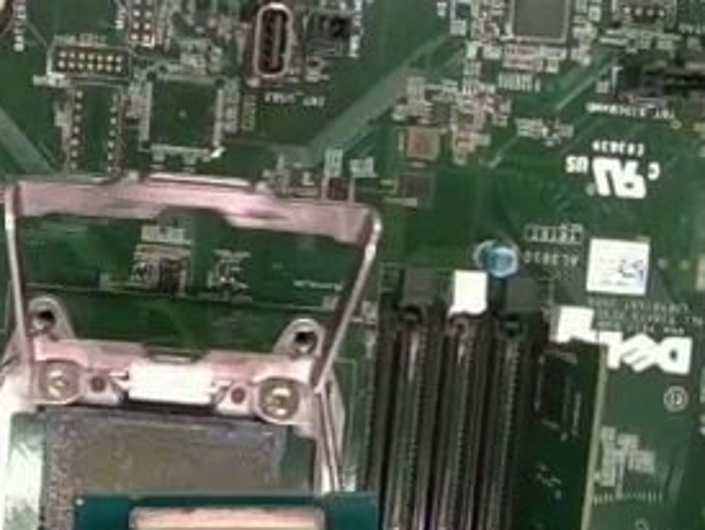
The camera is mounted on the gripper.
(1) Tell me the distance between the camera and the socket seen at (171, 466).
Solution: 21.5 centimetres.
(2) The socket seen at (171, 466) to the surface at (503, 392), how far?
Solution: 7.2 centimetres.
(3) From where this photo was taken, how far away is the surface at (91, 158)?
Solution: 21.2 centimetres.
